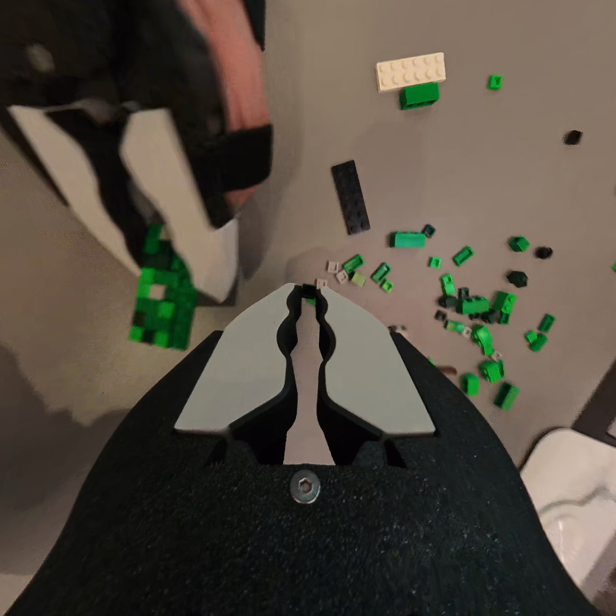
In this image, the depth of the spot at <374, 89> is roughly 0.176 metres.
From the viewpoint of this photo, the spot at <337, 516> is 0.045 metres away.
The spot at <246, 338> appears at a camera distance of 0.091 metres.
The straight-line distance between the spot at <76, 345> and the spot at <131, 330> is 0.075 metres.
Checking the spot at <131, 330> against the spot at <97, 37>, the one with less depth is the spot at <97, 37>.
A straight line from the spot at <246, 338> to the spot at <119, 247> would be 0.094 metres long.
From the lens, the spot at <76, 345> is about 0.176 metres away.
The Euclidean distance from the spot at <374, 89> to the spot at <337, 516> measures 0.230 metres.
